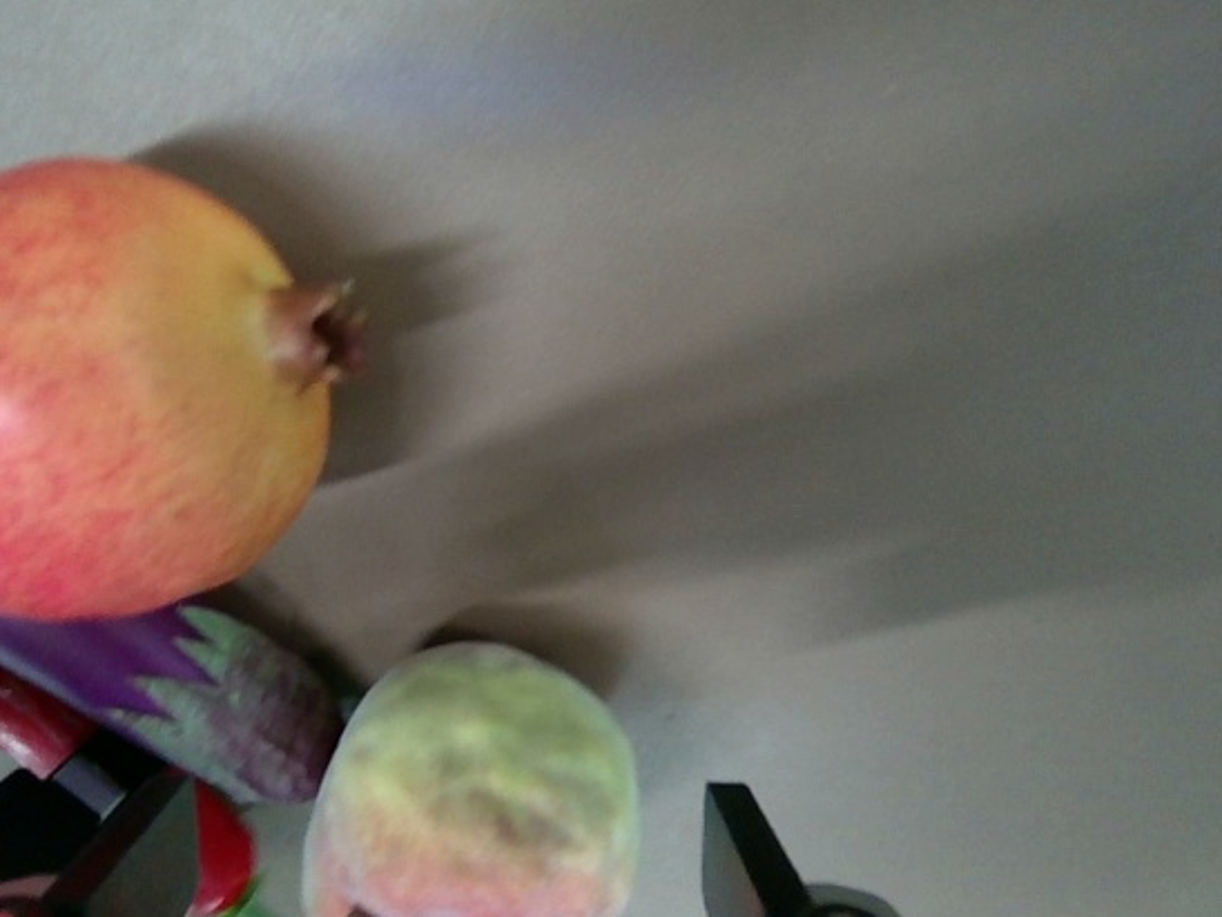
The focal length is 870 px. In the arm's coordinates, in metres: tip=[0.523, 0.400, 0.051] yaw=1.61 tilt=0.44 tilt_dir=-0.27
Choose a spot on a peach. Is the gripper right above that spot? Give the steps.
Peach: pixel (471, 842)
Going straight down, the gripper lands at: (463, 771)
Gap right in the picture ≈ 0.003 m
Gap up in the picture ≈ -0.008 m
Picture right, in the arm's axes = (cos(yaw), sin(yaw)) = (cos(1.61), sin(1.61)) = (-0.039, 0.999)
Picture up, in the arm's axes = (-sin(yaw), cos(yaw)) = (-0.999, -0.039)
Move = gap right · picture right + gap up · picture up = 0.003 · (-0.039, 0.999) + (-0.008) · (-0.999, -0.039) = (0.008, 0.003) m
New position = tip + move = (0.523, 0.400) + (0.008, 0.003) = (0.531, 0.403) m
Distance to move = √(0.008² + 0.003²) = 0.009 m
Lined up (within 0.02 m)? 0.009 < 0.02, so yes
